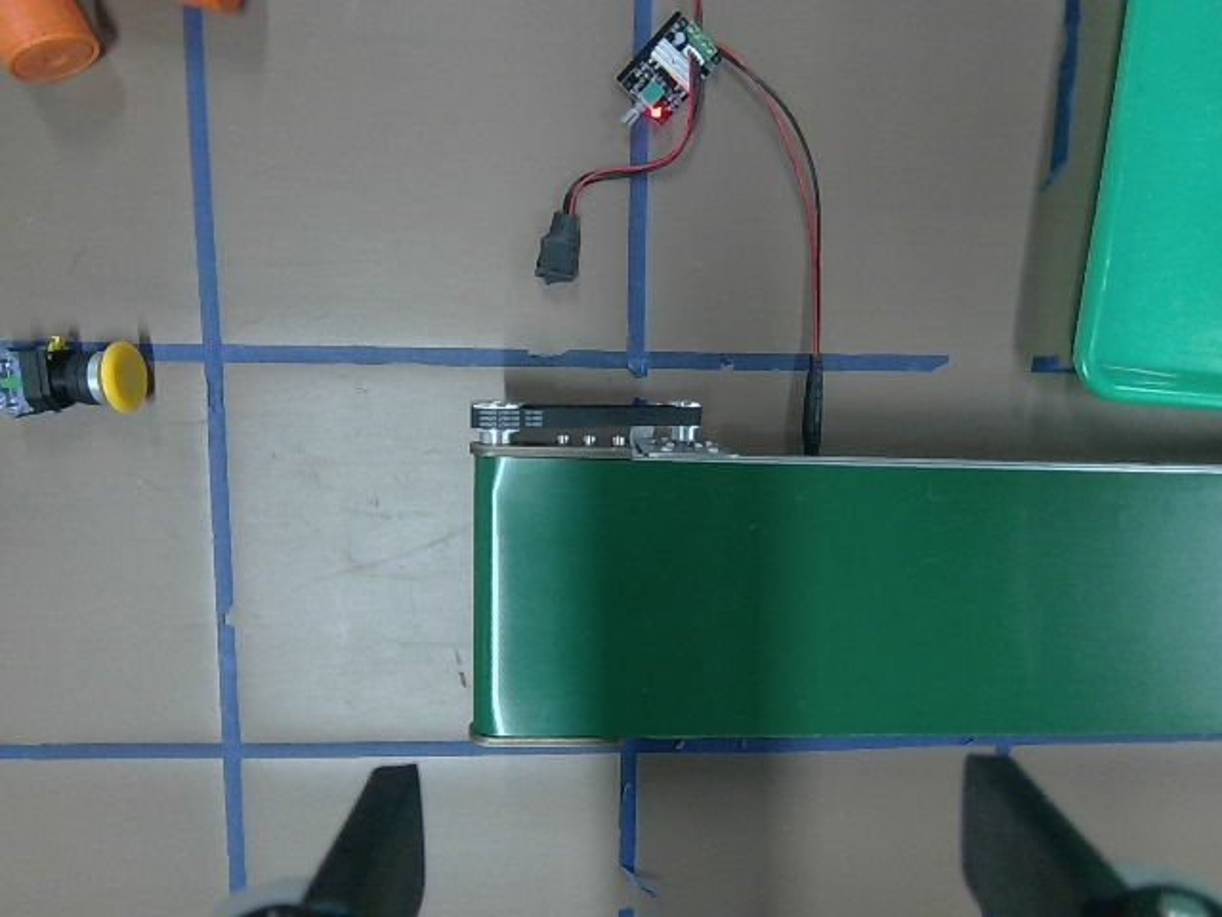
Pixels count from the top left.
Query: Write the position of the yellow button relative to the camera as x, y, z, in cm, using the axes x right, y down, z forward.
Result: (-26.2, -4.8, 47.2)
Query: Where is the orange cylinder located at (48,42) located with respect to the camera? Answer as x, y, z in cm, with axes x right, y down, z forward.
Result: (-28.5, -21.0, 44.2)
